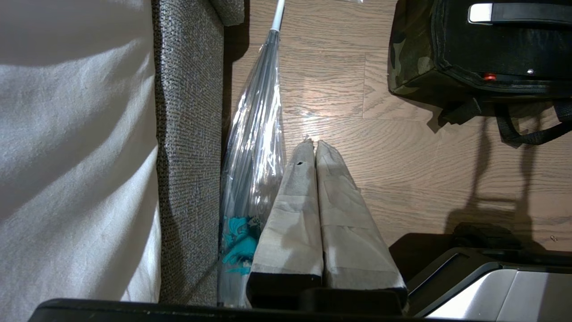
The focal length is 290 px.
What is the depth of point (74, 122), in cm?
15.6
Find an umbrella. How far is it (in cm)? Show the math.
Position in the image: (257, 133)
Opposite edges: (226, 148), (284, 159)
Apparent span = √((284 - 226)² + (159 - 148)²) = 59 px
Actual span ≈ 11.2 cm
Depth = focal length × actual span / apparent span = 290 × 11.2 / 59 = 55.1 cm
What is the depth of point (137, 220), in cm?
22.1
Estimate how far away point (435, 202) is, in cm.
57.5
